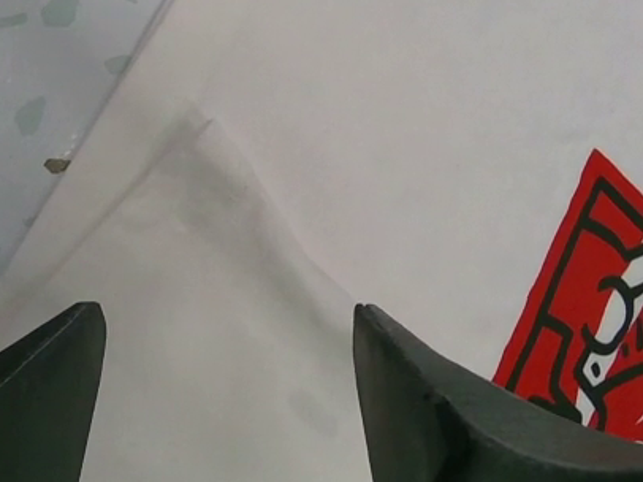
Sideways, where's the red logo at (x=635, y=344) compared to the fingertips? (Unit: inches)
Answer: 8.7 in to the right, more or less.
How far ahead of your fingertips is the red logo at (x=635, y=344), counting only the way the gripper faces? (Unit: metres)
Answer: Estimated 0.094 m.
